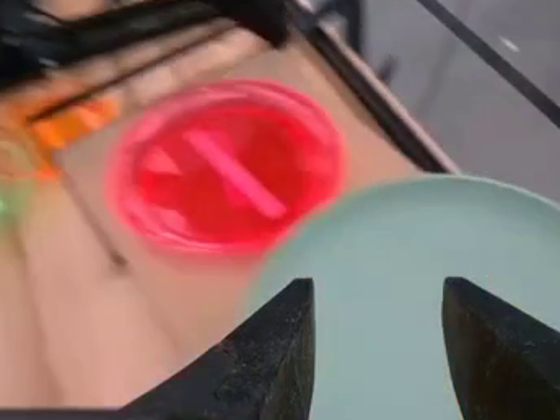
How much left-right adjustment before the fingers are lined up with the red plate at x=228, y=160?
left: 0.088 m
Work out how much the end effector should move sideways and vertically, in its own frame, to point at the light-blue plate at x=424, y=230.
right: 0.040 m, then down: 0.065 m
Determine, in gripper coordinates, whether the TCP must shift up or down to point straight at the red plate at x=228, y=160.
down
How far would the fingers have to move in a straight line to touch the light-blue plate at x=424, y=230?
about 0.200 m
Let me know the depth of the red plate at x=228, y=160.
about 0.384 m
